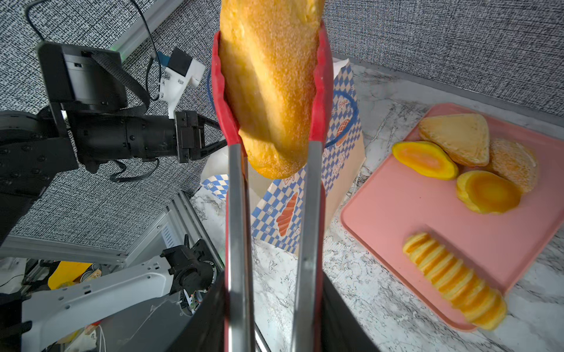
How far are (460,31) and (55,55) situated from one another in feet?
2.307

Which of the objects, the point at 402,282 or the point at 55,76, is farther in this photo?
the point at 402,282

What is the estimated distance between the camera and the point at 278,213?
28.5 cm

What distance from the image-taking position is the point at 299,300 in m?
0.068

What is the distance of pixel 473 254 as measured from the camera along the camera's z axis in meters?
0.353

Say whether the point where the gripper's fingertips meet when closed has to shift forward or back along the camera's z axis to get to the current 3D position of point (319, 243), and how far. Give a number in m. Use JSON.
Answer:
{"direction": "back", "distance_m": 0.023}

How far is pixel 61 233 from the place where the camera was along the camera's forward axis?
557 millimetres

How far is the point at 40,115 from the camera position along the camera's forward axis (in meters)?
0.202

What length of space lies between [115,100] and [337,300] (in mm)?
300

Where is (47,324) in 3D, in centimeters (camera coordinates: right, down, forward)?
(-31.2, 20.1, 27.2)

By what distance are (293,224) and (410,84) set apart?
0.514 metres

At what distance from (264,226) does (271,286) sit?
0.876ft

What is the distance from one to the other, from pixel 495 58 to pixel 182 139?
25.56 inches

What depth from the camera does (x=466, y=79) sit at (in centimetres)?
49.0

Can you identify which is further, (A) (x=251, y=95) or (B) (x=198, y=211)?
(B) (x=198, y=211)

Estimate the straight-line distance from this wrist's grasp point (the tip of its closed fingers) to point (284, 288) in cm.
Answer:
41.7

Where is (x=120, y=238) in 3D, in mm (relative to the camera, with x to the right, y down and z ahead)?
(-525, 223, 675)

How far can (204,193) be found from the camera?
683 mm

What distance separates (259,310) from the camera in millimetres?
455

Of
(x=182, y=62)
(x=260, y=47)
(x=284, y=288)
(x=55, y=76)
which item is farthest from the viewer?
(x=284, y=288)

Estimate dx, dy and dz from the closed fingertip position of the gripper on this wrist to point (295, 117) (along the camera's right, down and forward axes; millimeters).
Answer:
(12, -75, 6)

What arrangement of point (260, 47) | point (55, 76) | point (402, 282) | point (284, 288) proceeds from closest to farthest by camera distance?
point (260, 47), point (55, 76), point (402, 282), point (284, 288)

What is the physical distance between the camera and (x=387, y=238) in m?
0.414

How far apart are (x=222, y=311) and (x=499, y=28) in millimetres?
645

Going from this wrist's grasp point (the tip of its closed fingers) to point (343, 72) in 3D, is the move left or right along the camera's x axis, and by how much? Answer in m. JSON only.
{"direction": "right", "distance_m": 0.106}

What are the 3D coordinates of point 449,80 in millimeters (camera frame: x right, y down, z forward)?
(465, -219, 520)

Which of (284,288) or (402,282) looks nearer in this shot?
(402,282)
